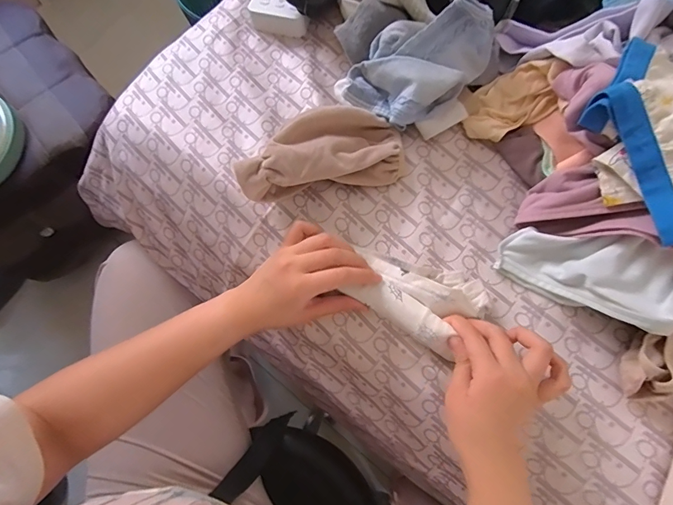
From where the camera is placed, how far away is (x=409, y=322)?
0.367 meters

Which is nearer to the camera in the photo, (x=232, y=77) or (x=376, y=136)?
(x=376, y=136)

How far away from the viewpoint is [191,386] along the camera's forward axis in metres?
0.490

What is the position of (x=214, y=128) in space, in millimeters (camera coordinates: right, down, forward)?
(-144, -146, 451)

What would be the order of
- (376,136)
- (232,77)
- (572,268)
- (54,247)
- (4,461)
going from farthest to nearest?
(54,247), (232,77), (376,136), (572,268), (4,461)

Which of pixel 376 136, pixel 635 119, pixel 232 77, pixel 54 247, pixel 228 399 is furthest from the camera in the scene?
pixel 54 247

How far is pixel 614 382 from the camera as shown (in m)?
0.362

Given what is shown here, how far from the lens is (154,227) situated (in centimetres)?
47.7

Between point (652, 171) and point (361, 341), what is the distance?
296 millimetres

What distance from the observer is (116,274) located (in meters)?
0.553

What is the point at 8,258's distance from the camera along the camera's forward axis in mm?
747

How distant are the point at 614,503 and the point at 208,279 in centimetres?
47.0

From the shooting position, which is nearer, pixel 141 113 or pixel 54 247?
pixel 141 113

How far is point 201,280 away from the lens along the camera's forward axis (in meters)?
0.482

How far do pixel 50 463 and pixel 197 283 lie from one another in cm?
22.6

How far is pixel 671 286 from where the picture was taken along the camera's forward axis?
32.0 cm

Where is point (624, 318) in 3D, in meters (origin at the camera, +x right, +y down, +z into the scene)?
(0.249, 0.057, 0.329)

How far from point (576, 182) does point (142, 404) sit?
0.459m

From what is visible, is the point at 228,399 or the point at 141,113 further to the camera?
the point at 228,399

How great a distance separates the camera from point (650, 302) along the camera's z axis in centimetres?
32.4

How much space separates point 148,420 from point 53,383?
0.128 metres

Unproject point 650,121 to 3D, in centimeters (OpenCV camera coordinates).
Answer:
(25.3, -10.5, 30.6)

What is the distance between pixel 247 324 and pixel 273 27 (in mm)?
375
